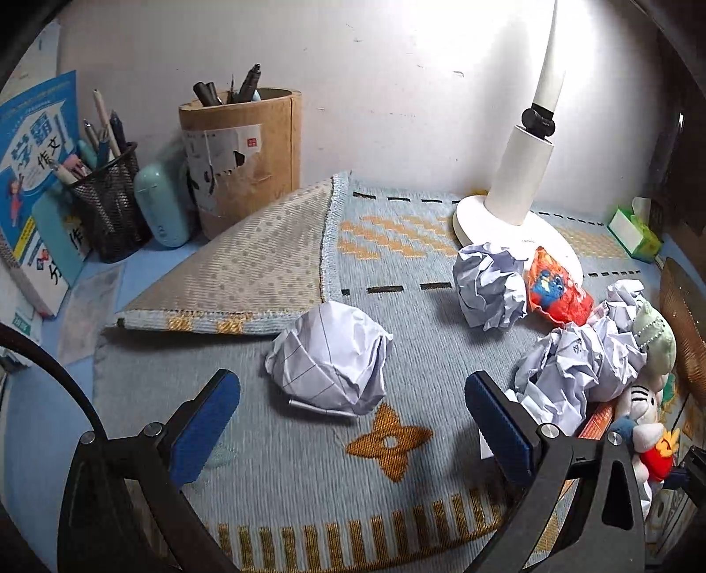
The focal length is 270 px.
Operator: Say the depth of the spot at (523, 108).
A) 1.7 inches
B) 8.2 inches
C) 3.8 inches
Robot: B) 8.2 inches
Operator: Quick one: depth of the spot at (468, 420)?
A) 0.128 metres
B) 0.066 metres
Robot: A) 0.128 metres
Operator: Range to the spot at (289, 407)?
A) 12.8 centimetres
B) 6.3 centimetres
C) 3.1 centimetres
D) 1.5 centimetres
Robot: A) 12.8 centimetres
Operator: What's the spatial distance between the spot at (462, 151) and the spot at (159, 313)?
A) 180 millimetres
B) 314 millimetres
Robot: B) 314 millimetres
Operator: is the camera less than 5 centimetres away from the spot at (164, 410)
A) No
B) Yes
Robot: A) No
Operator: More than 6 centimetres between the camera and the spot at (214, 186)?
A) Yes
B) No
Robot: A) Yes
